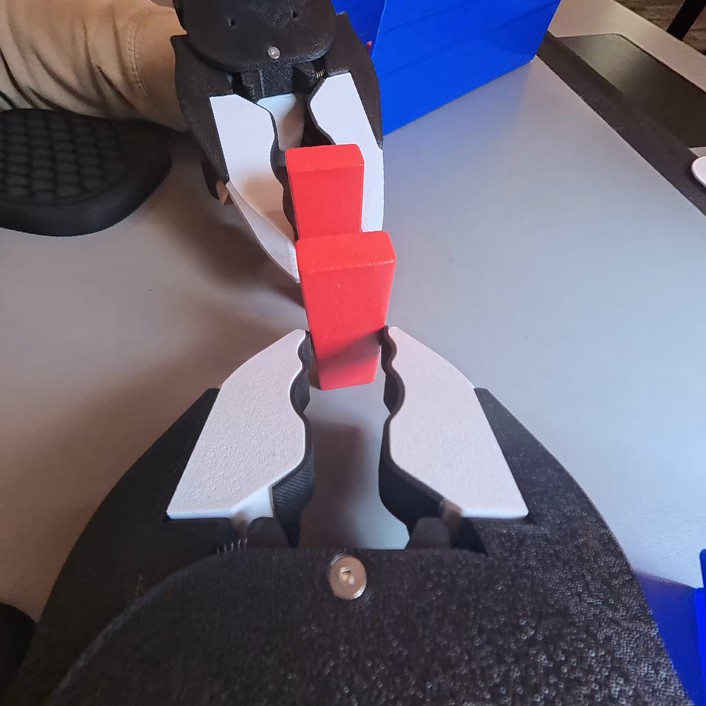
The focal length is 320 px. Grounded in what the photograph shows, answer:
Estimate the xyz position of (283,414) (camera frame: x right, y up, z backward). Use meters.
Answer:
(-0.019, -0.017, -0.084)

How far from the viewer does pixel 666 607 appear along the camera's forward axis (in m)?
0.129

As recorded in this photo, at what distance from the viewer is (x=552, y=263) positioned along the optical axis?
0.221 metres

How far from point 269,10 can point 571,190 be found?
0.244 meters

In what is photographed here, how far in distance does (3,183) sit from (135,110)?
113mm

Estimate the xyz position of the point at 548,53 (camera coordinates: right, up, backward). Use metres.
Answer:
(0.234, 0.359, -0.390)

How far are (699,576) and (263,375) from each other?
0.194 meters

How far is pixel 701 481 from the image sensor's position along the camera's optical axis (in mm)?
153

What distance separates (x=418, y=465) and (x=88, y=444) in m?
0.169

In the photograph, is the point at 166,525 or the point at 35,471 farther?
the point at 35,471

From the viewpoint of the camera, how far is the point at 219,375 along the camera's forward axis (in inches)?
6.91

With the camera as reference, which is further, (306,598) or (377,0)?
(377,0)

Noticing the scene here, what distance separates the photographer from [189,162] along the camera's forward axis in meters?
0.273

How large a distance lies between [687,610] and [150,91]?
0.427 m

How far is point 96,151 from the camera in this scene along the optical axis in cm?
24.5

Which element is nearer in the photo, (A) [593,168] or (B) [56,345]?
(B) [56,345]

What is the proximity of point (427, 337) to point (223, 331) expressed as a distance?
4.78 inches

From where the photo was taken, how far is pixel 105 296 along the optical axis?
0.201 m

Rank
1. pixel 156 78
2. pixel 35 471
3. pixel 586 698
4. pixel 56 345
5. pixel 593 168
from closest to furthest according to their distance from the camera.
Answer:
pixel 586 698
pixel 35 471
pixel 56 345
pixel 156 78
pixel 593 168

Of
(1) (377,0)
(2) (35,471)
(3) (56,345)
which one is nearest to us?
(2) (35,471)

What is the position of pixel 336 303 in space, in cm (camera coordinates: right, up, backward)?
(-0.6, 1.6, -10.9)

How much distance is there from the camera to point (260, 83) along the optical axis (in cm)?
16.0

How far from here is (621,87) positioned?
0.349 m
